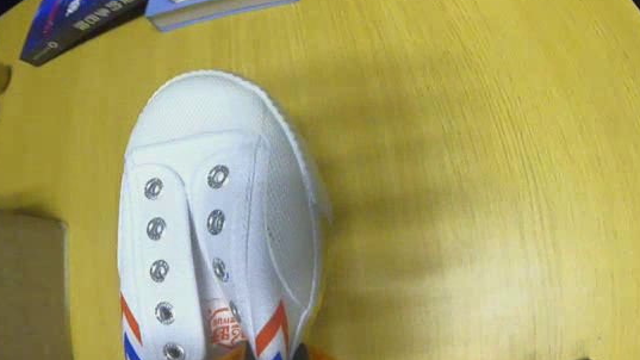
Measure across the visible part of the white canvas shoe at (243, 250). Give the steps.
Physical size ≈ 7.9 cm
Edge pixels: (118, 250), (322, 250)
Apparent size = 322 − 118 = 204 px
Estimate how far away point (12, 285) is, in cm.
30.0
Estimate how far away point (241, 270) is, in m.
0.130
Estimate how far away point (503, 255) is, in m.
0.242
